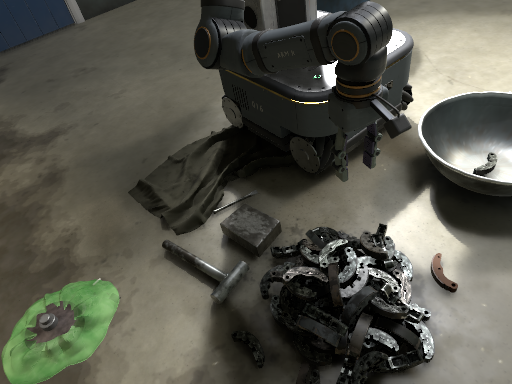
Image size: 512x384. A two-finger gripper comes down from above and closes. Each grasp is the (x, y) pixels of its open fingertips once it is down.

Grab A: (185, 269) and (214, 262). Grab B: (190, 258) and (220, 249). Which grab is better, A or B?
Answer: A

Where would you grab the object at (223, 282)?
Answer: [[192, 272], [204, 258]]

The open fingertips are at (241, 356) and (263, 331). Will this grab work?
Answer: Yes

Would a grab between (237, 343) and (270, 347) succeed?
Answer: No

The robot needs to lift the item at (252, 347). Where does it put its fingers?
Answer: [[245, 352], [261, 337]]

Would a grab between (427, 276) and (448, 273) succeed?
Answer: Yes

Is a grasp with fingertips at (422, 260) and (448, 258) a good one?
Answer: Yes

